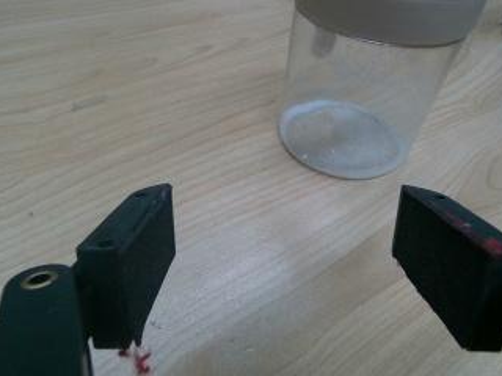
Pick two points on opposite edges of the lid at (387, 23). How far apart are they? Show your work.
Physical span ≈ 6.9 cm
Edges: (314, 23), (476, 23)
Span in the image = 476 − 314 = 162 px
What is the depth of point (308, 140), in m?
0.18
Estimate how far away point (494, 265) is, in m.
0.06
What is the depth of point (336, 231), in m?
0.16
